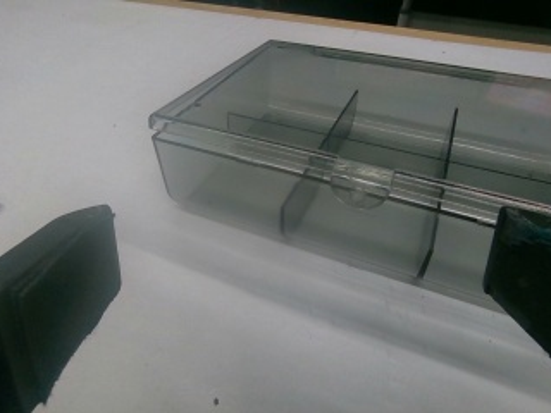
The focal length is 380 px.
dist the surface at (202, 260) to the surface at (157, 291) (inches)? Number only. 0.9
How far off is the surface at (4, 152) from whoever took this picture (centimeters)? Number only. 23.0
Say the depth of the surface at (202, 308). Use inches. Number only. 5.8
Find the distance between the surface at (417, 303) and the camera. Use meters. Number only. 0.152
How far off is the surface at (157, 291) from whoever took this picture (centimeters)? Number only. 15.4
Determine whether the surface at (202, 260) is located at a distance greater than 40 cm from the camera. no
